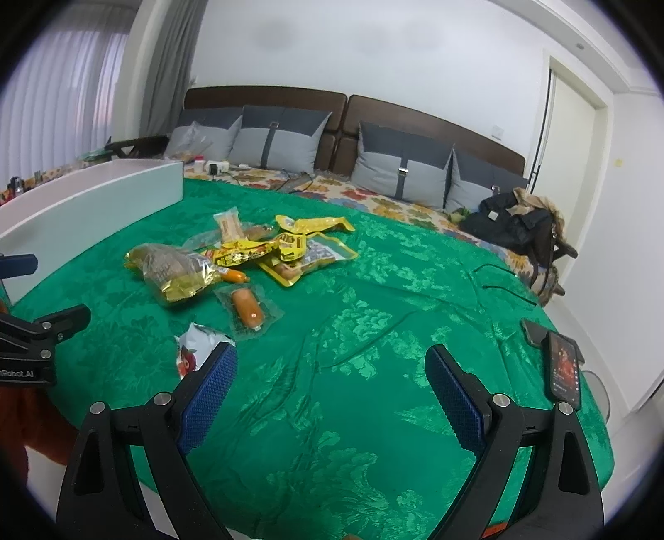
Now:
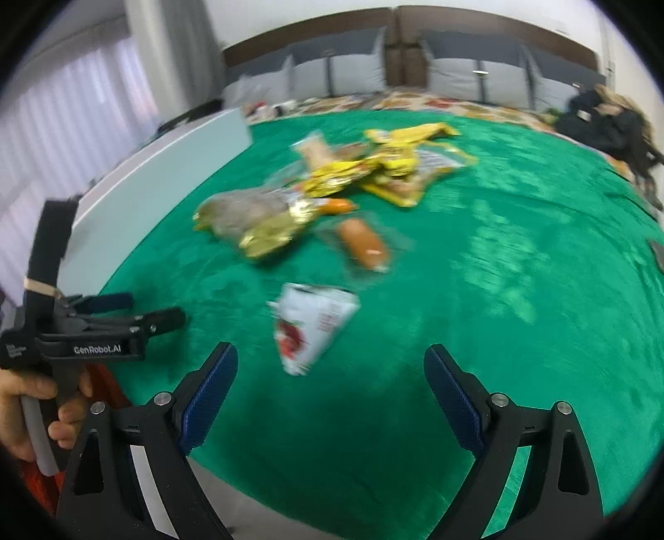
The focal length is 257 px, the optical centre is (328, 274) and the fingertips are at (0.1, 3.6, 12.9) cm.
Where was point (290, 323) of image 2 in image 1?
[189, 351]
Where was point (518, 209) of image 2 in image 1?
[382, 298]
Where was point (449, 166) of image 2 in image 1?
[332, 258]
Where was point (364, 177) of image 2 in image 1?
[260, 258]
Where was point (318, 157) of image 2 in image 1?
[230, 231]
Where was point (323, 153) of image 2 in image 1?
[235, 230]
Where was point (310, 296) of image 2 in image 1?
[205, 335]
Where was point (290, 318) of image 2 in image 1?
[189, 347]
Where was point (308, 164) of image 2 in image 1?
[221, 235]
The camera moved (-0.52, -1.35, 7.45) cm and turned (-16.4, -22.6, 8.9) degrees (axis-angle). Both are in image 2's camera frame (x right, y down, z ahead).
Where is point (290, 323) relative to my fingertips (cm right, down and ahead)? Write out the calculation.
In image 1: (189, 351)
Lens distortion: too large to triangulate
Estimated depth ≈ 14.4 cm
Right of the camera = (x - centre x) · depth / focal length = (290 - 328) · 14.4 / 257 = -2.1 cm
Down from the camera = (y - centre y) · depth / focal length = (323 - 274) · 14.4 / 257 = 2.7 cm
From the fingertips = (right, down, depth) - fingertips = (-2.1, 2.7, 14.4) - (0.1, 3.6, 12.9) = (-2.2, -0.9, 1.5) cm
Between the fingers? no
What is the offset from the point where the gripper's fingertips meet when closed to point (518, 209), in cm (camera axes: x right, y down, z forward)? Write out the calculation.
In image 1: (382, 298)
Lens distortion: too large to triangulate
Estimated depth ≈ 21.9 cm
Right of the camera ≈ 20.9 cm
Down from the camera ≈ -7.1 cm
From the fingertips = (right, down, depth) - fingertips = (20.9, -7.1, 21.9) - (0.1, 3.6, 12.9) = (20.8, -10.7, 9.0) cm
Between the fingers? no
